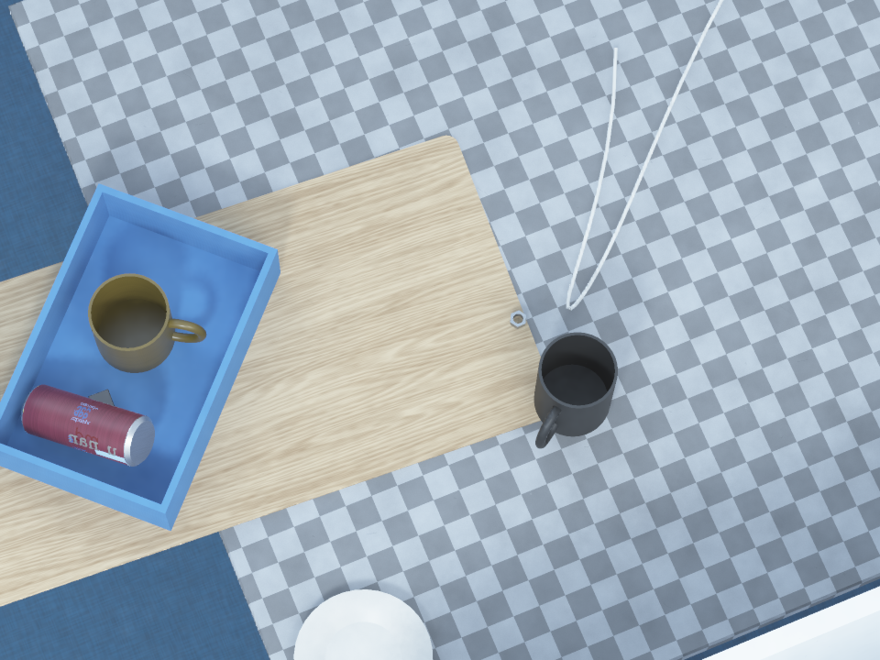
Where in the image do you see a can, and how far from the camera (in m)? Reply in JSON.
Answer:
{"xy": [88, 424], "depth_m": 2.866}

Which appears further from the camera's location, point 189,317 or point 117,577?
point 117,577

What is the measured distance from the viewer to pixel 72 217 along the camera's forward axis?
12.379 ft

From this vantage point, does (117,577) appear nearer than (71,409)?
No

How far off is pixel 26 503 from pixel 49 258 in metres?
0.883

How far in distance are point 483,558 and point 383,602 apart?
11.4cm

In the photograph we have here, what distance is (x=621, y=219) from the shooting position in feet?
9.908

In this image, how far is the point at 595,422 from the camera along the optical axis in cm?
291.9

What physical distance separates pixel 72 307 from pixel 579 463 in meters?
0.555

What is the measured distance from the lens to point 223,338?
2974 mm

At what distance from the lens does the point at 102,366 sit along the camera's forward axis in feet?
9.722

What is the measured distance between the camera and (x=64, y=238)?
3.764 metres

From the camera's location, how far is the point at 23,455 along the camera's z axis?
285.9 cm

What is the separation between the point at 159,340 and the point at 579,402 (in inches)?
17.30

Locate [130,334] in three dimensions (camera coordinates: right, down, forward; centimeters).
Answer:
(-32.3, 0.4, 297.0)

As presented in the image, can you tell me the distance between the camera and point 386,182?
3.031 metres

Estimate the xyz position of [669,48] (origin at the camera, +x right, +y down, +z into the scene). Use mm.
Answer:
(249, -306, 3085)
